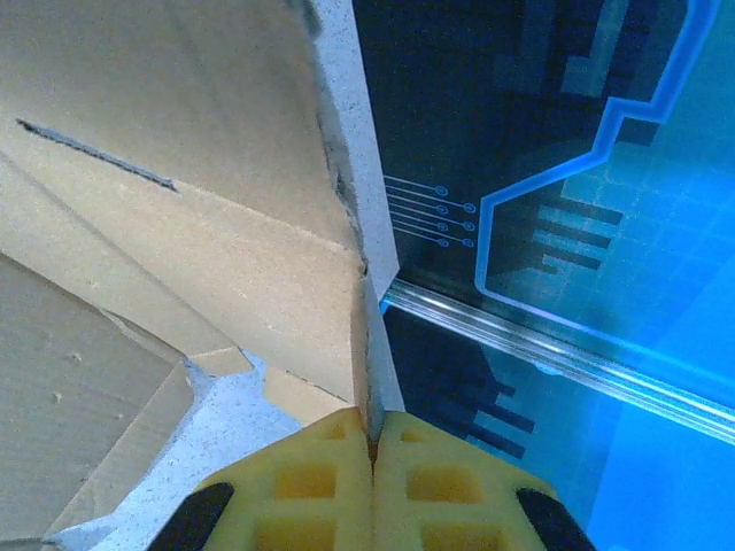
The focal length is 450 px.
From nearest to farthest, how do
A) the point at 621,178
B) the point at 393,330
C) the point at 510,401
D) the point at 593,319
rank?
the point at 621,178, the point at 593,319, the point at 510,401, the point at 393,330

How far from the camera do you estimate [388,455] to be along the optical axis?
0.071 metres

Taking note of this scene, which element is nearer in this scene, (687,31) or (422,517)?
(422,517)

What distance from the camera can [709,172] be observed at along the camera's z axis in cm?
39.0

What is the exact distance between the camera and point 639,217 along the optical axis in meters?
0.463

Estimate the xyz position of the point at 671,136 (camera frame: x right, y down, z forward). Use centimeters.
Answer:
(26.3, -12.0, 38.2)

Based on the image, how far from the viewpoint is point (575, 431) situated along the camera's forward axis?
67.1 cm

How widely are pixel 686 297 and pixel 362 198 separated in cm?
40.4

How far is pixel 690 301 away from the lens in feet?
1.691

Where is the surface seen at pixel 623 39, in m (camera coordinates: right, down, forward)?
(0.197, -0.182, 0.342)

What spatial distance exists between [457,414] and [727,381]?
36.8 cm

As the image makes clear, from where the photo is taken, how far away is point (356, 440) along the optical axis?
3.03 inches

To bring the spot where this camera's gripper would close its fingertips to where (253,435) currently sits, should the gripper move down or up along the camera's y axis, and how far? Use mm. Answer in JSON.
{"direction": "down", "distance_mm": 163}

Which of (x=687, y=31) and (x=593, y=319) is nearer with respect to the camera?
(x=687, y=31)

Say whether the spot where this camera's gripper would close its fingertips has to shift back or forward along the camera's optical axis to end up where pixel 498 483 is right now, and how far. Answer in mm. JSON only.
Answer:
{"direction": "back", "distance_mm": 29}

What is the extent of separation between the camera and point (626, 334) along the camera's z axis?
62.2cm

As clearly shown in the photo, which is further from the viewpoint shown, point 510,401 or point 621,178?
point 510,401

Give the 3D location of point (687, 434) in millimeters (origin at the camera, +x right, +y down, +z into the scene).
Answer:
(463, 231, 640)

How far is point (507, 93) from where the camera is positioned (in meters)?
0.426

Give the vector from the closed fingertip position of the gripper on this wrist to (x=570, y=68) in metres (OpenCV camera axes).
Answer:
(0.172, -0.211, 0.285)

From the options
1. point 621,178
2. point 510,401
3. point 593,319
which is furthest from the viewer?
point 510,401

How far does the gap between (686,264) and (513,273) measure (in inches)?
8.43

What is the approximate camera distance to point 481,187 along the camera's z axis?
54.3 cm

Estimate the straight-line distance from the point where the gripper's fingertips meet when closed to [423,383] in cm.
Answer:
68.3

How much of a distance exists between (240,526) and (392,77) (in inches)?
19.16

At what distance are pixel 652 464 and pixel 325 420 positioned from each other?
2.379 feet

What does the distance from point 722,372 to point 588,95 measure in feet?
1.434
